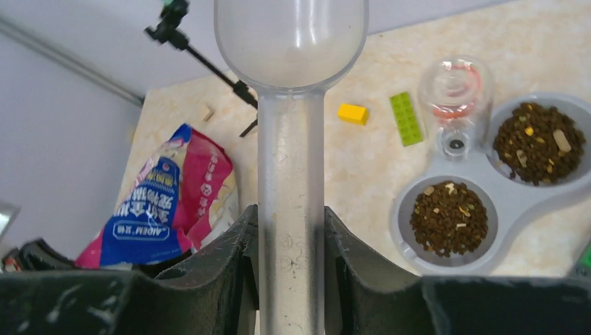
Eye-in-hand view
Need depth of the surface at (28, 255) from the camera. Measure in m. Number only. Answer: 0.385
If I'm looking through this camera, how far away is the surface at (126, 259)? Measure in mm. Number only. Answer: 413
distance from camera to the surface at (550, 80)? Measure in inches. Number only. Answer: 17.6
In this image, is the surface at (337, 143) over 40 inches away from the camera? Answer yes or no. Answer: no
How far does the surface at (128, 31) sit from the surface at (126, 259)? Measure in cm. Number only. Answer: 51.4
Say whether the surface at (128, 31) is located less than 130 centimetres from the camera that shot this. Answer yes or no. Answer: yes
